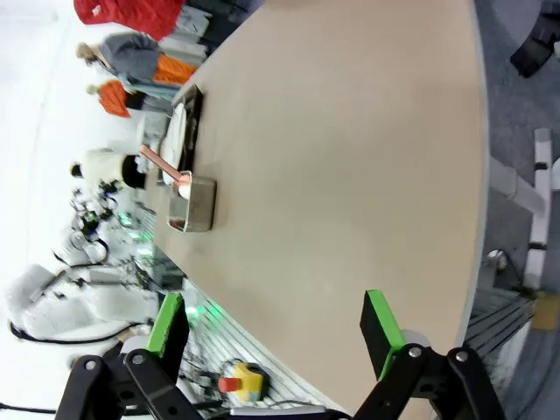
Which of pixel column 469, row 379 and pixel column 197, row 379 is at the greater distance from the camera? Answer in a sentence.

Pixel column 197, row 379 is deeper.

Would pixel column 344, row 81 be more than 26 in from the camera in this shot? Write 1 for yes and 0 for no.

0

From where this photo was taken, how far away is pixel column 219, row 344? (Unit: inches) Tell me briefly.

About 35.9 in.

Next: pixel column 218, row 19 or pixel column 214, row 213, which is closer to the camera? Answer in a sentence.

I'd say pixel column 214, row 213.

